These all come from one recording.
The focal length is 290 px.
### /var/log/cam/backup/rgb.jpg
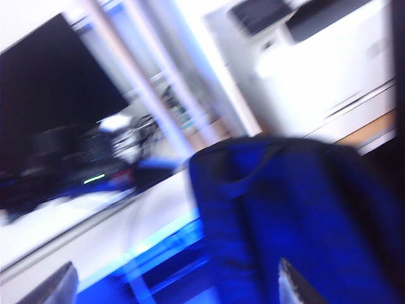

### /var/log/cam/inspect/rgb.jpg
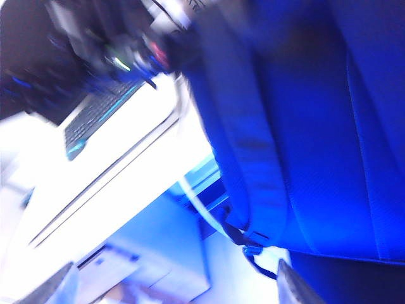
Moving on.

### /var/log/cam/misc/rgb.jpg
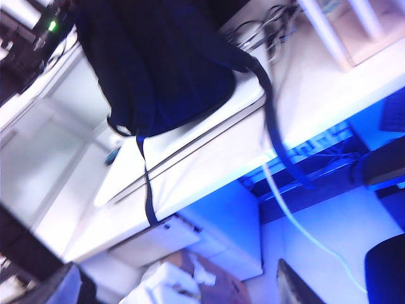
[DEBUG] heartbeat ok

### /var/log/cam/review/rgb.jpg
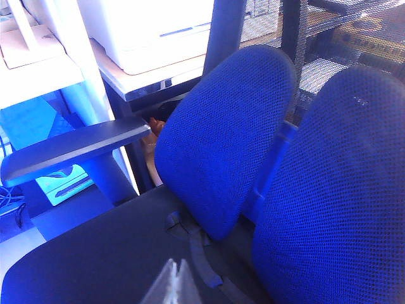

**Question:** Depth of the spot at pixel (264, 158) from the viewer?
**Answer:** 37.9 cm

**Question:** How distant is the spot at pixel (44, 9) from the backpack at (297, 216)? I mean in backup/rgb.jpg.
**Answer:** 86.8 cm

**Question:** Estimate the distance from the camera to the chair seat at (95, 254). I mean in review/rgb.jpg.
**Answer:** 53.1 cm

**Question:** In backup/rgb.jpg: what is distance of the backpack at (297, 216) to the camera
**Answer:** 39.0 cm

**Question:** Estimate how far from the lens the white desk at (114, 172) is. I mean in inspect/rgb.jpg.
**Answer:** 76.1 cm

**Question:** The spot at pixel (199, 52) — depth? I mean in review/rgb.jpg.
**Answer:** 65.9 cm

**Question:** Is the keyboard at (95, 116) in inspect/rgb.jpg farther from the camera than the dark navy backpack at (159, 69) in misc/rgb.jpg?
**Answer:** Yes

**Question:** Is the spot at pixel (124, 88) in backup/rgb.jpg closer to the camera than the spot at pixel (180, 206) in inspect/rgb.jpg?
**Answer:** Yes

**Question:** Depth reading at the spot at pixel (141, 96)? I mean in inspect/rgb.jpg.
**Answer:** 84.1 cm

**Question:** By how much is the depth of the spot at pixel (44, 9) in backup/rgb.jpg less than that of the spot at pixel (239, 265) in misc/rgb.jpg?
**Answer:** 39.8 cm

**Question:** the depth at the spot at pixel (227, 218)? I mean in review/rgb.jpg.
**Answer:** 48.0 cm

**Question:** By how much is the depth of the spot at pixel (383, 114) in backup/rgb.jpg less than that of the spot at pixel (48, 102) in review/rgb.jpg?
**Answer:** 34.4 cm

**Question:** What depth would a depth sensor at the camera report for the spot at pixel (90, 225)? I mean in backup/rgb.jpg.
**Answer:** 71.7 cm

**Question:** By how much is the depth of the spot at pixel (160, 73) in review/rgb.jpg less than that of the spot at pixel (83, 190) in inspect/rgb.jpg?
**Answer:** 17.6 cm

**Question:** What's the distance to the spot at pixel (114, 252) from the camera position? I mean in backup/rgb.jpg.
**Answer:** 60.7 cm

